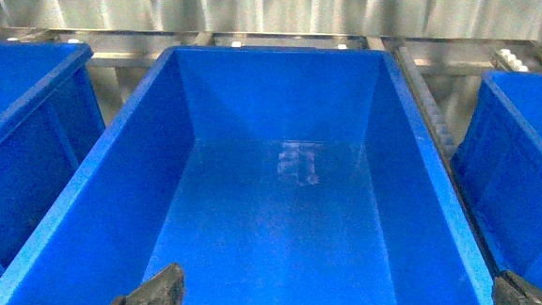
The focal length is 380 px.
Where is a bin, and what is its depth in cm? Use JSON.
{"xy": [279, 171], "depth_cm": 64.1}
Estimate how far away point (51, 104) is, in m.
0.499
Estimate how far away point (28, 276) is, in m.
0.264
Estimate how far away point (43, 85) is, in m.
0.470
